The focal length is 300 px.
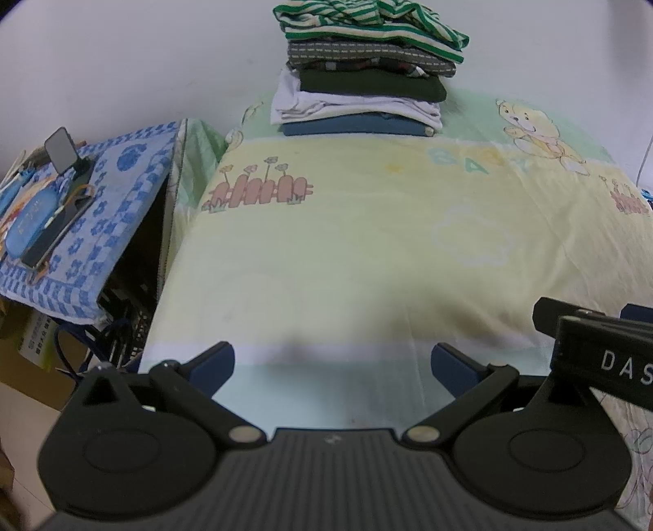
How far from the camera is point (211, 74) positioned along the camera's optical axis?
49.2cm

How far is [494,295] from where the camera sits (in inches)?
9.87

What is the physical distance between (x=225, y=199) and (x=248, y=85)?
36.4 centimetres

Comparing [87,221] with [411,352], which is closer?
[411,352]

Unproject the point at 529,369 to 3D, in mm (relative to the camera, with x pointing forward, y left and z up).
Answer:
(208, -158, -78)

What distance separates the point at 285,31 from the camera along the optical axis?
314mm

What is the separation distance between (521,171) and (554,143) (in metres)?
0.181

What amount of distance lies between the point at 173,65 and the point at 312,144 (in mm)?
412

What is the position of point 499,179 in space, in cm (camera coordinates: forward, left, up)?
(35.3, -21.4, 12.6)

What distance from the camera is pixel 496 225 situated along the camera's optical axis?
303 mm

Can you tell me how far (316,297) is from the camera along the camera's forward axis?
0.836 feet

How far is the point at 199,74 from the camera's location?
1.600 ft

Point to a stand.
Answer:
(61,149)

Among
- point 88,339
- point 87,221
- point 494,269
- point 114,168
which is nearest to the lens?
point 494,269

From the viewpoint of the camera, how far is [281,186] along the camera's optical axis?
13.38 inches

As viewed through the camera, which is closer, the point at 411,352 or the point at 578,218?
the point at 411,352

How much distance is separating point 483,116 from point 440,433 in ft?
1.901

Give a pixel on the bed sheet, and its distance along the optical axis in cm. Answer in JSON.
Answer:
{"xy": [367, 229], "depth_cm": 29.9}

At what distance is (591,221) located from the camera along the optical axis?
1.024ft

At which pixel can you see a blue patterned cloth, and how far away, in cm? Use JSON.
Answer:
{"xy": [82, 213], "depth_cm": 36.0}
